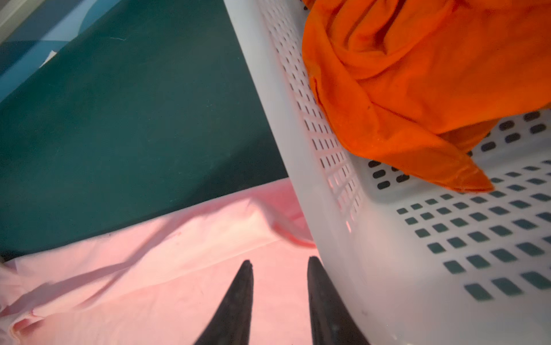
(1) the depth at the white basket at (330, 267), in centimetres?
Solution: 7.5 centimetres.
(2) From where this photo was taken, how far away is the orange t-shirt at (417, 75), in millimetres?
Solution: 134 millimetres.
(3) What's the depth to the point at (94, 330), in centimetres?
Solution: 25.1 centimetres.
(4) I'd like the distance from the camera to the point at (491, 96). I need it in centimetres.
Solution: 11.6 centimetres.
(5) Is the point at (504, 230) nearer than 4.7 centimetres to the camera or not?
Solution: Nope.
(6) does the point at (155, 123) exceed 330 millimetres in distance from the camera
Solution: Nope.
